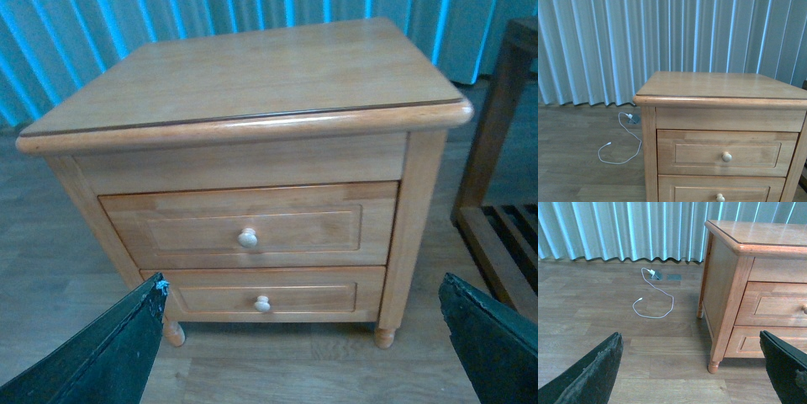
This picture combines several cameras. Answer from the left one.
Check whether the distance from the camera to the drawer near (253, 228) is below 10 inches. no
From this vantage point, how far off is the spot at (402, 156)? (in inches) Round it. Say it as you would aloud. fourteen inches
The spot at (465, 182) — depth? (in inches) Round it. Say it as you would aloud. thirty inches
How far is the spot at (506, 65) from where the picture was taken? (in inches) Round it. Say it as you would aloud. twenty-three inches
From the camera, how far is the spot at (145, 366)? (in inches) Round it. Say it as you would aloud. three inches
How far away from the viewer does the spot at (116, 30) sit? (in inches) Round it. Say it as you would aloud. fifty-six inches
